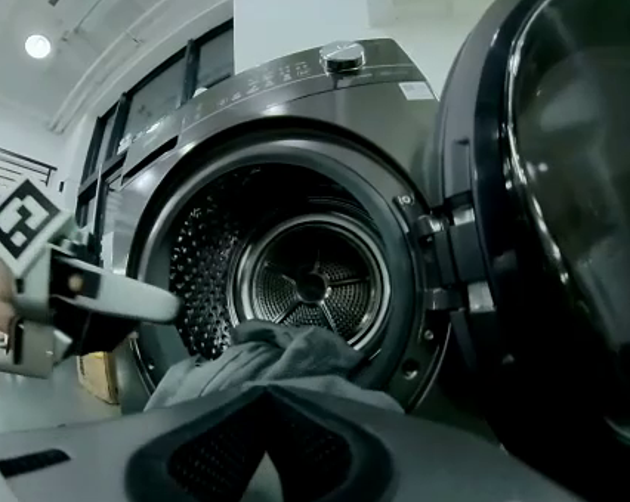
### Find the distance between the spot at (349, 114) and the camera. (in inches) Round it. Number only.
10

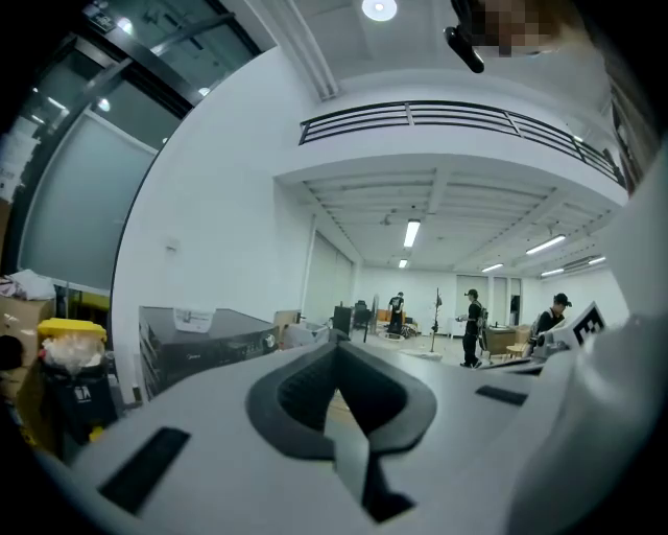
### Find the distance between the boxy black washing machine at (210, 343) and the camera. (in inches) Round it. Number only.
17

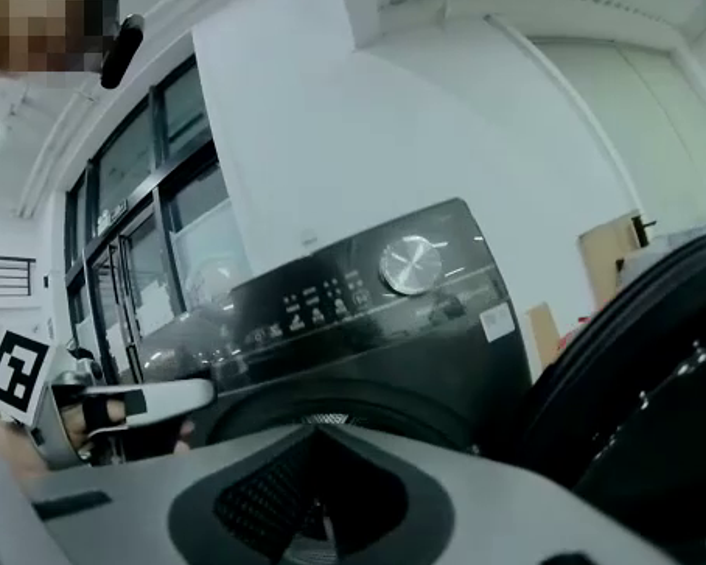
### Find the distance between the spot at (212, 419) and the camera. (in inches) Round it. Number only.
10

